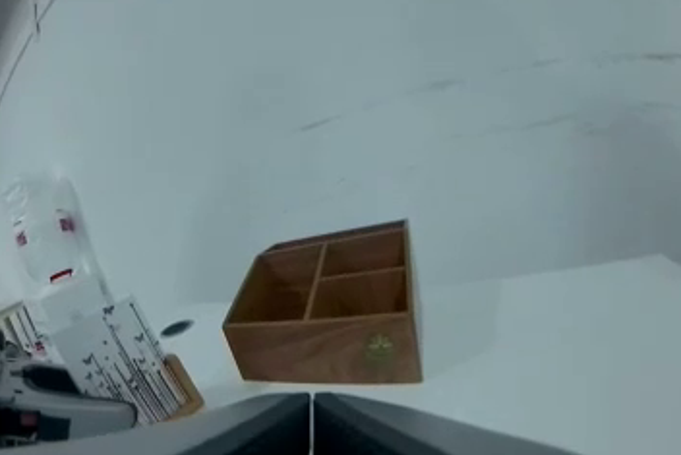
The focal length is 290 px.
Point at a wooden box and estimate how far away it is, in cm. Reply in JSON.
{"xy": [329, 304], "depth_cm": 29.6}
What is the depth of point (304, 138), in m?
0.588
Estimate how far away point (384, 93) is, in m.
0.503
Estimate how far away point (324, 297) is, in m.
0.295
